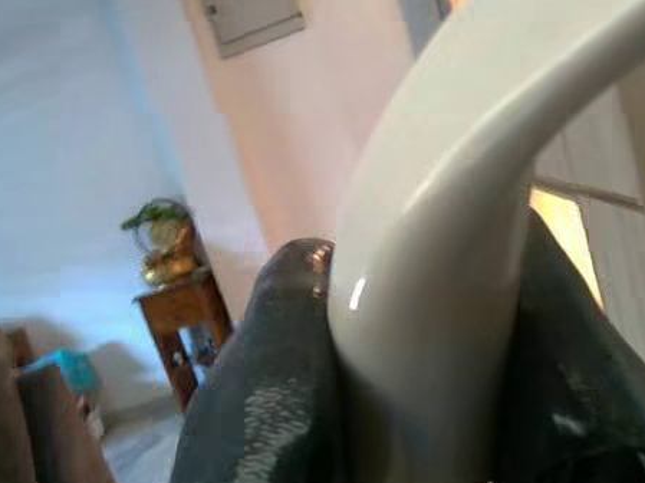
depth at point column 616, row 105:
34.8 in.
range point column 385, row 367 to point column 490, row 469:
0.8 in.
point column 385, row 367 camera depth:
2.5 in.
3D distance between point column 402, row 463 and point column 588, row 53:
2.3 in.
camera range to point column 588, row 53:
3.0 in.
